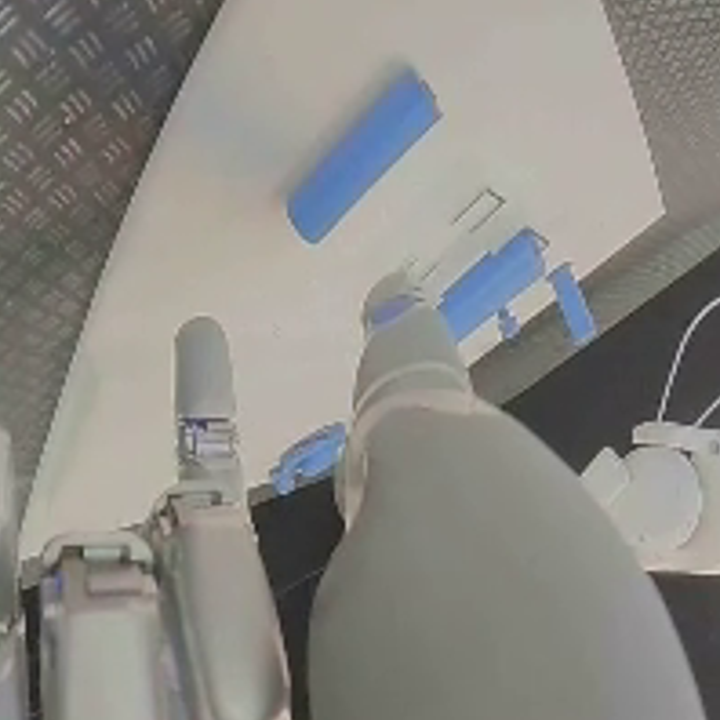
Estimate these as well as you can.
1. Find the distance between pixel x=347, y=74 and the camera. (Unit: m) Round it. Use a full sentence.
Pixel x=347, y=74 appears at a camera distance of 0.13 m.
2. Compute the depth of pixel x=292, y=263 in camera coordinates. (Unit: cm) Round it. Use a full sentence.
Pixel x=292, y=263 lies at roughly 19 cm from the camera.
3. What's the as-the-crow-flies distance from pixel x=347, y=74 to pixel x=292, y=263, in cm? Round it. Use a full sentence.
Going straight from pixel x=347, y=74 to pixel x=292, y=263 covers 7 cm.
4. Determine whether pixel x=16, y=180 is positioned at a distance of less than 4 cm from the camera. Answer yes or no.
no
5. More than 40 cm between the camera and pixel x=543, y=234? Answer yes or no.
no
